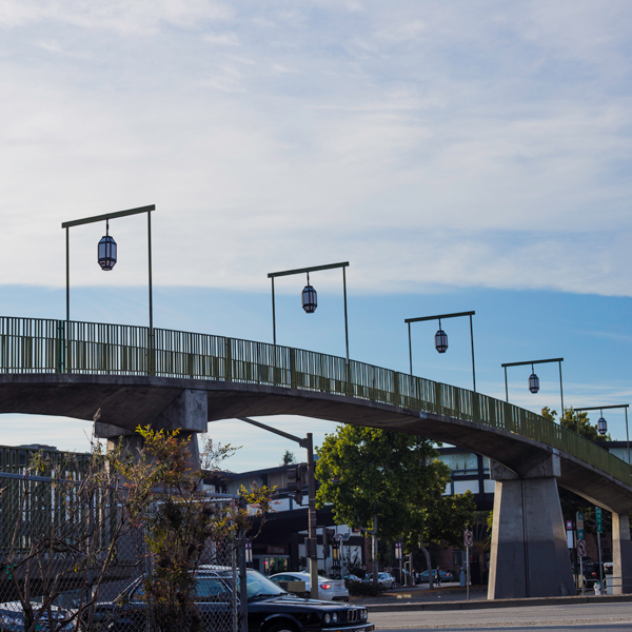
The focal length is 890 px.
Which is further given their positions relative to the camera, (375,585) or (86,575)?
(375,585)

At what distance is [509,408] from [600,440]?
28435 mm

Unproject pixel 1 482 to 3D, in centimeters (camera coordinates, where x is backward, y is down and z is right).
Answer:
(-1114, 210, -395)

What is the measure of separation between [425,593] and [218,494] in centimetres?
4139

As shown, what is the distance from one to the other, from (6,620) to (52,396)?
316 inches

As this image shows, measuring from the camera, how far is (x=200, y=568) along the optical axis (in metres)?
10.0

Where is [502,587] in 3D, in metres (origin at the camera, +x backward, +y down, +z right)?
(-34.47, 10.56, 7.28)

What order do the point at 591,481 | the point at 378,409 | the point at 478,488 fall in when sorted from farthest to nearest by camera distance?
the point at 478,488 > the point at 591,481 > the point at 378,409

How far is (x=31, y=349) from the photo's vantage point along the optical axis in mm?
18000

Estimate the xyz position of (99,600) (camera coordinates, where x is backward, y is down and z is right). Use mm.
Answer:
(-11938, 3840, -2917)

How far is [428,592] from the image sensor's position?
49406mm

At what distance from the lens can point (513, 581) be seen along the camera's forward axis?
113 ft

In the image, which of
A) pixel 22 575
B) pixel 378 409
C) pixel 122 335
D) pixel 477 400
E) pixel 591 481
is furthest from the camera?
pixel 591 481

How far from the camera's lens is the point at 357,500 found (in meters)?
46.2

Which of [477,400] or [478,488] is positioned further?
[478,488]

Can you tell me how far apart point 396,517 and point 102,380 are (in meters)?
30.0

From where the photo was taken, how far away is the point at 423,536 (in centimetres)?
5269

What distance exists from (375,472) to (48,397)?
29.0 meters

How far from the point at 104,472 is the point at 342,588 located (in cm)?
2367

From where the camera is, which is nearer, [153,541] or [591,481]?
[153,541]

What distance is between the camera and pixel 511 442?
33312 mm

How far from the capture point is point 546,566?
112 feet

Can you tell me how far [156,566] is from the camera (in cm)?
899
